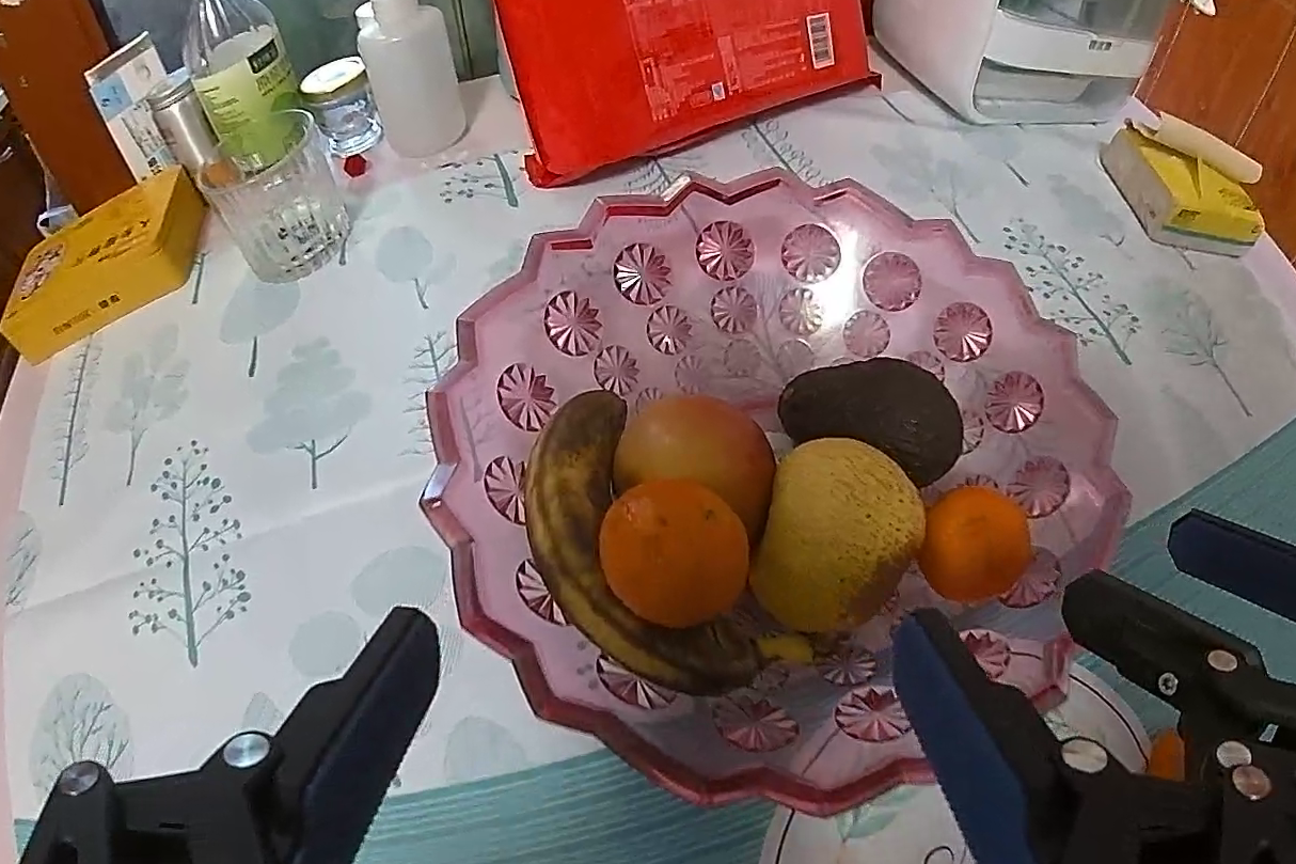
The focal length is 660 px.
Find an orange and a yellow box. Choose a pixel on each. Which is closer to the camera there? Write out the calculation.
Orange: pixel (670, 546), depth ≈ 18.1 cm
Yellow box: pixel (130, 251), depth ≈ 32.9 cm
Compare the depths: 18.1 < 32.9
Answer: orange
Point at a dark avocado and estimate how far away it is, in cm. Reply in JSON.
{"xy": [889, 406], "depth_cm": 24.8}
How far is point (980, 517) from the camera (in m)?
0.22
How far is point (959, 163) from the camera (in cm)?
42.4
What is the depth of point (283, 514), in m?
0.29
